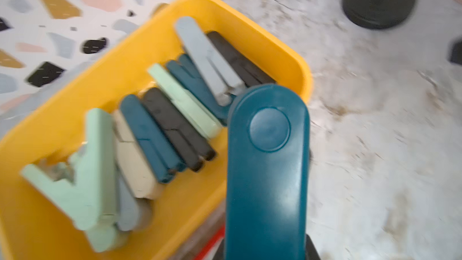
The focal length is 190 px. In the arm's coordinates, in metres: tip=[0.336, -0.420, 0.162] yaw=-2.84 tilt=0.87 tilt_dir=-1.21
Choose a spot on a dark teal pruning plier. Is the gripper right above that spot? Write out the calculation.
Dark teal pruning plier: pixel (267, 168)
Going straight down, the gripper lands at: (258, 246)
Offset right in the picture ≈ 0.007 m
Offset up in the picture ≈ 0.026 m
Picture right, in the arm's axes = (cos(yaw), sin(yaw)) = (cos(-2.84), sin(-2.84)) = (-0.955, -0.297)
Picture up, in the arm's axes = (-sin(yaw), cos(yaw)) = (0.297, -0.955)
Move = offset right × picture right + offset up × picture up = 0.007 × (-0.955, -0.297) + 0.026 × (0.297, -0.955) = (0.001, -0.027) m
Target = tip + move = (0.336, -0.420) + (0.001, -0.027) = (0.337, -0.447) m
Distance to move = √(0.001² + (-0.027)²) = 0.027 m
Lined up (within 0.02 m)? 0.027 ≥ 0.02, so no
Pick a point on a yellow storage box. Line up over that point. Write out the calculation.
Yellow storage box: pixel (259, 33)
Going straight down, the gripper lands at: (258, 246)
Offset right in the picture ≈ -0.003 m
Offset up in the picture ≈ 0.217 m
Picture right, in the arm's axes = (cos(yaw), sin(yaw)) = (cos(-2.84), sin(-2.84)) = (-0.955, -0.297)
Picture up, in the arm's axes = (-sin(yaw), cos(yaw)) = (0.297, -0.955)
Move = offset right × picture right + offset up × picture up = -0.003 × (-0.955, -0.297) + 0.217 × (0.297, -0.955) = (0.067, -0.206) m
Target = tip + move = (0.336, -0.420) + (0.067, -0.206) = (0.403, -0.626) m
Distance to move = √(0.067² + (-0.206)²) = 0.217 m
Lined up before the move (within 0.02 m)? 0.217 ≥ 0.02, so no
